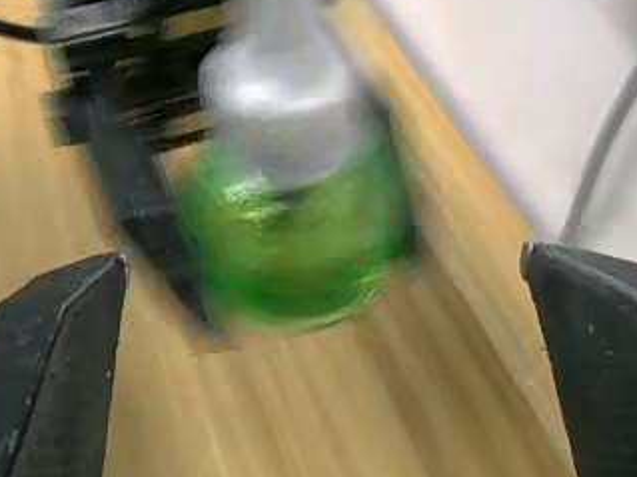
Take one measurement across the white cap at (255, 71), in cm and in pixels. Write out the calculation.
Physical span ≈ 2.8 cm
Edges: (201, 88), (339, 47)
Span in the image = √((339 − 201)² + (88 − 47)²) = 144 px
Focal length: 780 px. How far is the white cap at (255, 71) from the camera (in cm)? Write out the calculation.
Distance from the camera = focal length × physical span ÷ span in the image = 780 × 2.8 ÷ 144 = 15.2 cm
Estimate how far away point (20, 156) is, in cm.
46.0
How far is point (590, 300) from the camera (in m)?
0.087
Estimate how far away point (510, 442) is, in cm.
33.5
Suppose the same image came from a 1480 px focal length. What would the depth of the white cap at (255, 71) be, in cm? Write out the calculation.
Distance from the camera = focal length × physical span ÷ span in the image = 1480 × 2.8 ÷ 144 = 28.8 cm
